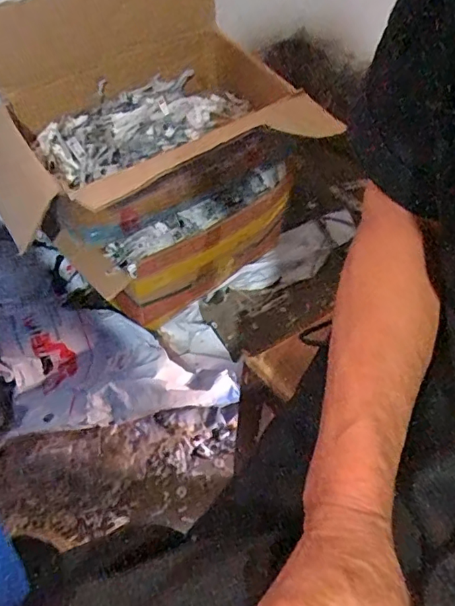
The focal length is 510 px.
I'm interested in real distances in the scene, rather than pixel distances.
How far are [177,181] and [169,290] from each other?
239mm

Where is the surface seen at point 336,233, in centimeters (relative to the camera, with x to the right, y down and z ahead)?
(25.4, -16.4, 120.1)

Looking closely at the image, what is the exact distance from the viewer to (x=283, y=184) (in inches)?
39.85

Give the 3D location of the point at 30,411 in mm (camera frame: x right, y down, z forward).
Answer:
(-354, 196, 920)

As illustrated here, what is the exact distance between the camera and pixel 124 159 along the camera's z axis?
95.4 cm

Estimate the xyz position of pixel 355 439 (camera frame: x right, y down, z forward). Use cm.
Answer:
(7.7, 8.3, 31.8)

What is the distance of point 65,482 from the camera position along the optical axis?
89.7 cm

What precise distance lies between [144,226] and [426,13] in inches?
27.56

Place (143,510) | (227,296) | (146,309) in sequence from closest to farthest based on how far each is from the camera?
(143,510)
(146,309)
(227,296)

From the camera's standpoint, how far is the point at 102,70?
3.182ft

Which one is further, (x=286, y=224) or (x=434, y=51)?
(x=286, y=224)

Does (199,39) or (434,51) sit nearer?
(434,51)

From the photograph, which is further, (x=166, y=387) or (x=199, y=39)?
(x=199, y=39)

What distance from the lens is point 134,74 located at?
103.7 cm

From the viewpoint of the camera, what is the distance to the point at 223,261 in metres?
1.068

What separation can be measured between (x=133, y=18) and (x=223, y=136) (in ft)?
1.124

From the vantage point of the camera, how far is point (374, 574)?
0.880 ft

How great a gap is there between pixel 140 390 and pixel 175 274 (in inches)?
8.92

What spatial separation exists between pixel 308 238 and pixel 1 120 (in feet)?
2.266

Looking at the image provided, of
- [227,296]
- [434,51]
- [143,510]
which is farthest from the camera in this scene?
[227,296]

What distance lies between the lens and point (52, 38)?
0.820 meters

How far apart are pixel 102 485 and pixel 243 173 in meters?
0.624

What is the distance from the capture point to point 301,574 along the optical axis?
0.269m
